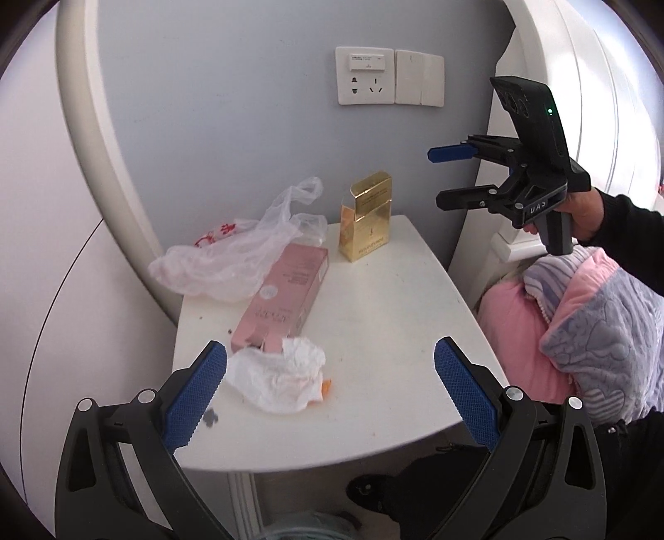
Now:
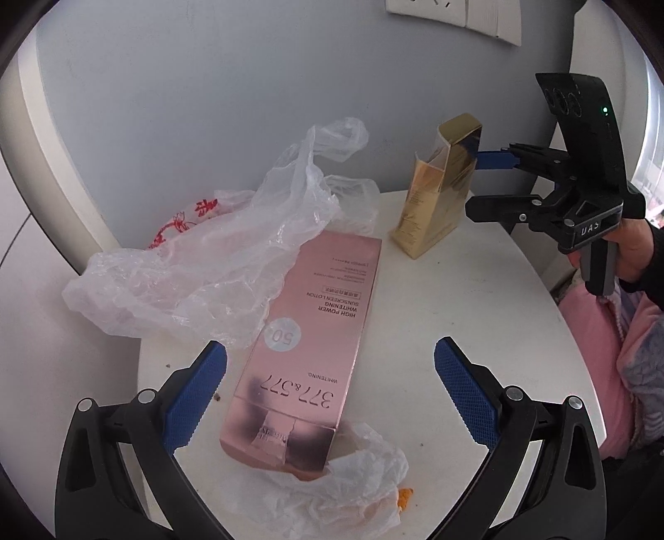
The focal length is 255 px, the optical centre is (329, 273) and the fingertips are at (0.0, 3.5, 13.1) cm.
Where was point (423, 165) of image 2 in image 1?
[345, 208]
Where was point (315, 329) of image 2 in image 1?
[285, 289]
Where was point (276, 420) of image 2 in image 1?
[260, 328]
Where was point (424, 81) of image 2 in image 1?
[362, 147]
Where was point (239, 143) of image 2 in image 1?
[249, 191]
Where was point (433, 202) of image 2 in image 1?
[354, 229]
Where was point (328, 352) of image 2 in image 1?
[290, 299]
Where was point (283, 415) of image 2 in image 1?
[264, 326]
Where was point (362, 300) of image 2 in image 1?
[310, 277]
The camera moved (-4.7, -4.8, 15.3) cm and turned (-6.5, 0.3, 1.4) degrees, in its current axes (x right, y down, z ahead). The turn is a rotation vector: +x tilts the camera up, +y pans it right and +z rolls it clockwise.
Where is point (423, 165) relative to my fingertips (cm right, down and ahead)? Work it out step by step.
Same point in image 1: (345, 208)
Lens distortion: too large to triangulate
Depth by eye ≈ 14.9 cm
Right of the camera ≈ 6.2 cm
Down from the camera ≈ -7.1 cm
Offset = (right, down, depth) - fingertips = (6.2, -7.1, 14.9) - (0.0, 3.5, 13.1) = (6.2, -10.6, 1.8) cm
Would closing now pinch that exact spot? no
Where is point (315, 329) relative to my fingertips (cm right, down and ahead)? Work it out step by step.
Same point in image 1: (285, 289)
Lens distortion: small
With the camera's turn undone = (285, 289) rotated by (6.5, -0.3, -1.4) degrees = (284, 261)
Shift in y = 261 - 329 = -68 px
Pixels from centre = 261 - 273 = -12 px
Depth = (focal length · move down - pixels from centre · move ahead) / shift = (255 · (-4.8) - (-12) · 15.3) / (-68) = (-1224 - (-183.6)) / (-68) = -1040.4 / (-68) = 15.3 cm
Right of the camera = (x - centre x) · depth / focal length = (315 - 329) · 15.3 / 255 = -0.8 cm
Down from the camera = (y - centre y) · depth / focal length = (329 - 273) · 15.3 / 255 = 3.4 cm
Offset = (right, down, depth) - fingertips = (-0.8, 3.4, 15.3) - (0.0, 3.5, 13.1) = (-0.8, -0.1, 2.2) cm
Would closing now pinch that exact spot? no
